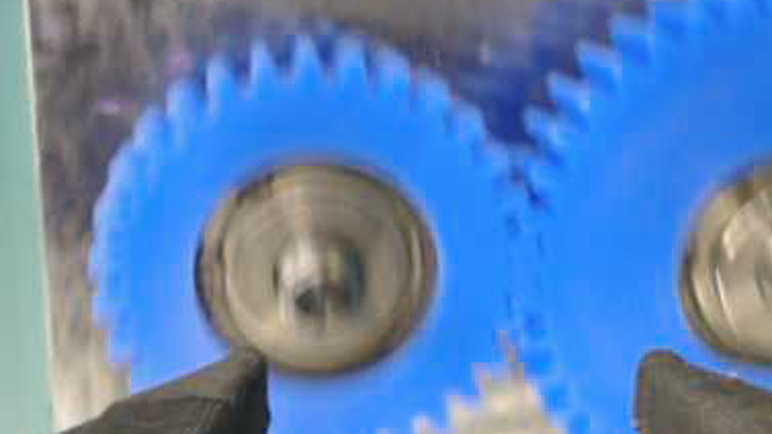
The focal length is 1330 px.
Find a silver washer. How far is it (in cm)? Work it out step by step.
Pixel: (318, 267)
Edge pixels: (217, 211), (417, 323)
Size in the image = sqrt((417 - 217)^2 + (323 - 211)^2) = 229 px
Actual size: about 3.3 cm
Depth = focal length * actual size / size in the image = 1330 * 3.3 / 229 = 19.2 cm
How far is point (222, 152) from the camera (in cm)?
18.2
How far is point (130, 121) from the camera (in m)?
0.22
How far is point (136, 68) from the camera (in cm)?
21.4
